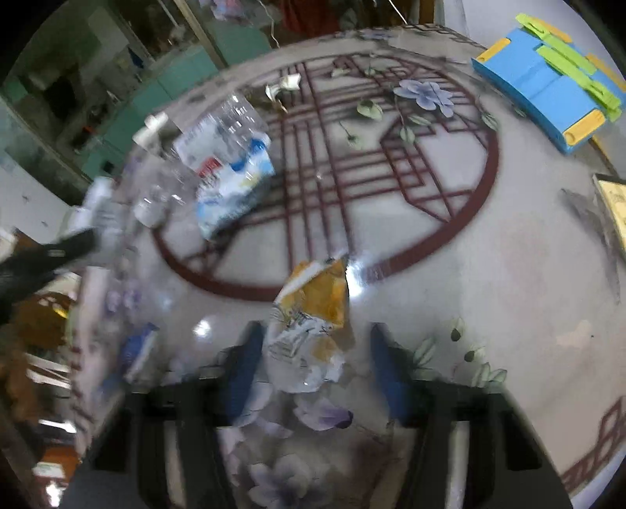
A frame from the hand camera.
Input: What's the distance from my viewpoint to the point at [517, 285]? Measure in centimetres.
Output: approximately 11.6 cm
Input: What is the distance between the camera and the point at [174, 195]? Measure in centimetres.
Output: approximately 24.8 cm
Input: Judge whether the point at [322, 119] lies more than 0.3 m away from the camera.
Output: nope
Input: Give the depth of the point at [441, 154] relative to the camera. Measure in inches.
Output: approximately 6.6 in
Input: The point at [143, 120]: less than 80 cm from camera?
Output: nope
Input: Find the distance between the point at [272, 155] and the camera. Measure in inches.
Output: approximately 8.7 in
